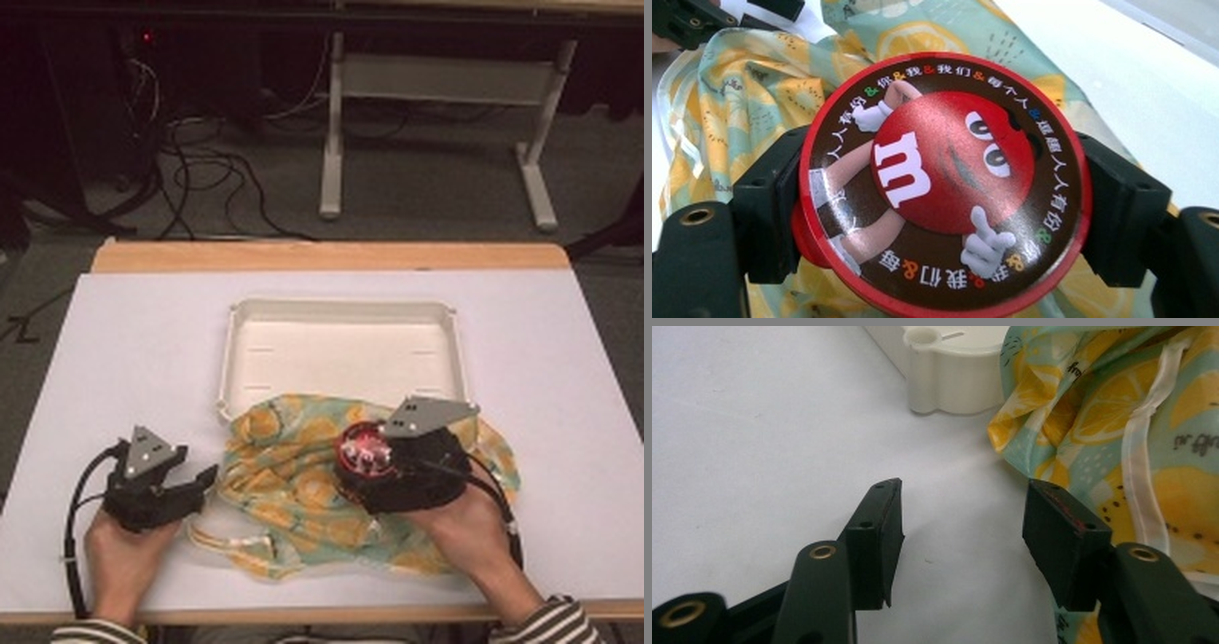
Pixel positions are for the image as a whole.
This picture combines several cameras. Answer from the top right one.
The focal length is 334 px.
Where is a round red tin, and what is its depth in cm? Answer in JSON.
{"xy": [941, 184], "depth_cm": 7.5}
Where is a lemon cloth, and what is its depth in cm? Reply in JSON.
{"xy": [764, 95], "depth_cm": 18.9}
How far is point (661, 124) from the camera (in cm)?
22.1
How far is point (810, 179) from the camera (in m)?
0.075
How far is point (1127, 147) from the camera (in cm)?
21.0
